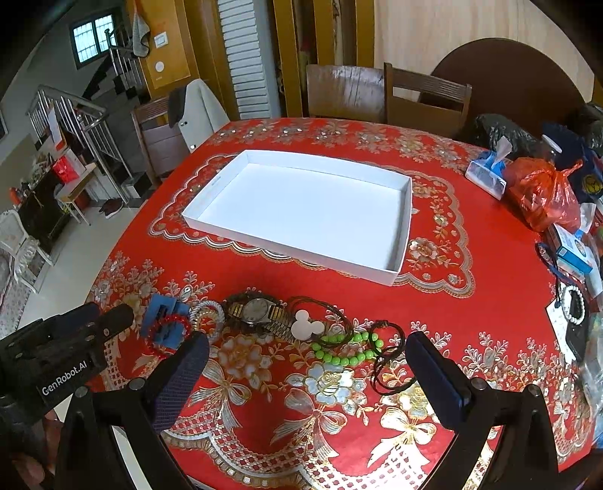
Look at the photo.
Find the distance between the spot at pixel (270,187) and the camera. -> 15.9 inches.
Figure out whether the spot at pixel (248,147) or the spot at pixel (276,193) is nearer the camera. -> The spot at pixel (276,193).
Seen from the camera, which is farther off, the spot at pixel (390,341) or the spot at pixel (278,418)? -> The spot at pixel (390,341).
Along the viewing direction, how far away is the spot at pixel (167,129)? -> 31.1 inches.
Under 63 inches from the camera, the spot at pixel (339,69)? -> Yes.
how far is the spot at pixel (167,129) from the spot at pixel (276,193) in real life -> 33.9 inches.
dist the spot at pixel (339,69) to the spot at pixel (270,187)? -> 31.9 inches.
